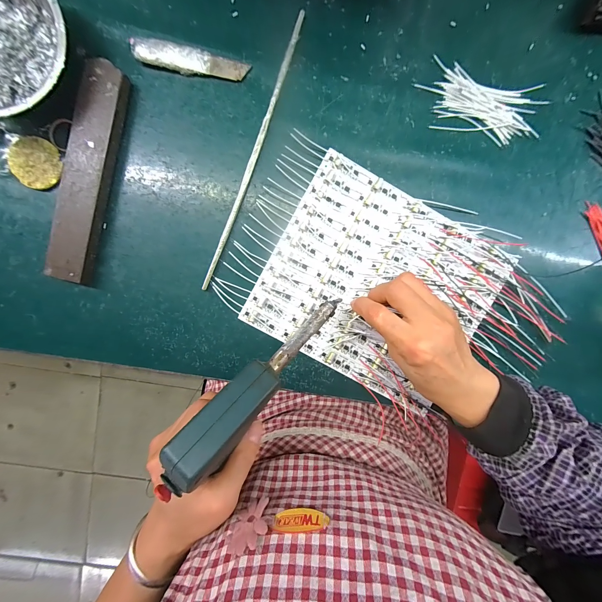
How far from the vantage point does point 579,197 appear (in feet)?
0.916

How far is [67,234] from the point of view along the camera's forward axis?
242 millimetres

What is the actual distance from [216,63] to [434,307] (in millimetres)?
301

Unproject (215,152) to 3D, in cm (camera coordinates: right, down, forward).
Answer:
(-8.5, -14.7, 25.7)

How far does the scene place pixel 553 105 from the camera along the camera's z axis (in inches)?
10.62

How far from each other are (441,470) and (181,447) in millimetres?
379

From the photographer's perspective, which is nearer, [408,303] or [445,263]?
[408,303]

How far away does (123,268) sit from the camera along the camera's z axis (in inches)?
10.46

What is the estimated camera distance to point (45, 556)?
113.6cm

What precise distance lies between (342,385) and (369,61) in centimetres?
33.3

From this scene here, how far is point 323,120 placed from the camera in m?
0.261

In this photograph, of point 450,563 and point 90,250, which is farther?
point 90,250

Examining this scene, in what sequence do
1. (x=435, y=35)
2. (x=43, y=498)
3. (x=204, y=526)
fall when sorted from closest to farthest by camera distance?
1. (x=204, y=526)
2. (x=435, y=35)
3. (x=43, y=498)

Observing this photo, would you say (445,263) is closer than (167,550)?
No

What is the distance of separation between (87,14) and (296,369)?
0.389m

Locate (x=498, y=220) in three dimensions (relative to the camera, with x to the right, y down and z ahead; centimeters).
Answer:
(21.0, -8.6, 27.8)

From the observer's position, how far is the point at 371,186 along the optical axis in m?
0.267

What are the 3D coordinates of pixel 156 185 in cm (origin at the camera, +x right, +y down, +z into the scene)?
(-14.2, -11.4, 25.7)

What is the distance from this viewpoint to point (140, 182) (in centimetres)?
25.5

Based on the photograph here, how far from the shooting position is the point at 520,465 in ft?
0.736

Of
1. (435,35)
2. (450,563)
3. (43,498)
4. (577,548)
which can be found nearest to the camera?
(450,563)

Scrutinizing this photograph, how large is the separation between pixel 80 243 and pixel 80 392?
1.092m

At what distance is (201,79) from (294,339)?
0.262m
